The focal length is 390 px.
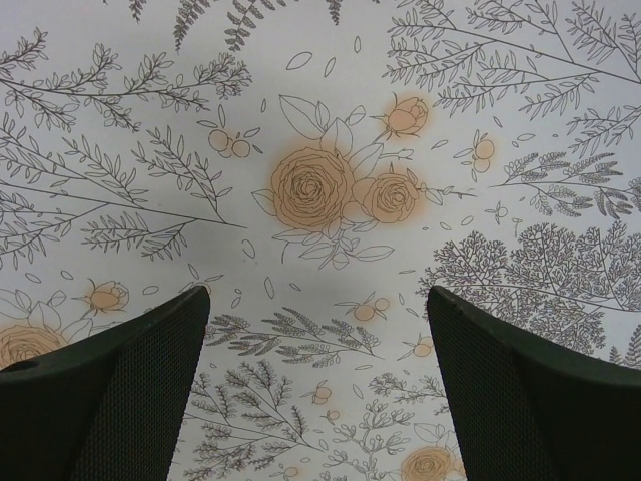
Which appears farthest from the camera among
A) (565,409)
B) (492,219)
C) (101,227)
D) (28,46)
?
(492,219)

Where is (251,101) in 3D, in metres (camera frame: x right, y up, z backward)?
(-0.030, 0.063, -0.173)

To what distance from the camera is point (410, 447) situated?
10.59 inches

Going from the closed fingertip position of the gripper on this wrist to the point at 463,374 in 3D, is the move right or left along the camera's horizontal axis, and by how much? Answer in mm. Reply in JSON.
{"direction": "right", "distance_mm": 42}

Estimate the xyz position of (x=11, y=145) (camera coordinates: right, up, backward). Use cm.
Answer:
(-13.3, 4.2, -16.7)

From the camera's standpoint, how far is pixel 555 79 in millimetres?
187

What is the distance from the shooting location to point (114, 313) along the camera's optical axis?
20.2 centimetres

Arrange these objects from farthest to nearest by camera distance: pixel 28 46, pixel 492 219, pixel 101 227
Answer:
pixel 492 219
pixel 101 227
pixel 28 46

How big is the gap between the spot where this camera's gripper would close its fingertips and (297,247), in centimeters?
5.7

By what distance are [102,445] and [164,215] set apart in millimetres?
125

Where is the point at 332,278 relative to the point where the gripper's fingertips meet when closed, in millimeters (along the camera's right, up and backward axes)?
(7, 1, -62)

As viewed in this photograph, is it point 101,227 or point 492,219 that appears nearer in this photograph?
point 101,227

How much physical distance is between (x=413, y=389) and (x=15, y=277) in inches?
8.99

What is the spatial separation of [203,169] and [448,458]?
0.26m

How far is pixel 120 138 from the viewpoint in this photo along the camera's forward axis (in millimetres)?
171

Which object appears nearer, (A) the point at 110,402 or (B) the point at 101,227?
(A) the point at 110,402

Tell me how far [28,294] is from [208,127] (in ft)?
0.40

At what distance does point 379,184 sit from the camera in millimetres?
195

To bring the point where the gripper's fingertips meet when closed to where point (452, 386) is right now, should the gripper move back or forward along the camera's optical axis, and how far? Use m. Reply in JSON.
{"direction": "back", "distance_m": 0.028}

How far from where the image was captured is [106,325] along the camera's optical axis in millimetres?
204

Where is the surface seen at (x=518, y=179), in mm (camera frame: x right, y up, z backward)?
(103, 34, -204)

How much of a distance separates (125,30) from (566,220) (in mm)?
236

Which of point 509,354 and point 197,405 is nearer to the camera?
point 509,354

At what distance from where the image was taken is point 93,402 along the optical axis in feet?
0.25

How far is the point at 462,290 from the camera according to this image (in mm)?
226

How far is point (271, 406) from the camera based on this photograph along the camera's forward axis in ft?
0.78

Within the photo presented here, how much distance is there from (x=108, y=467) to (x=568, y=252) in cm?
24.0
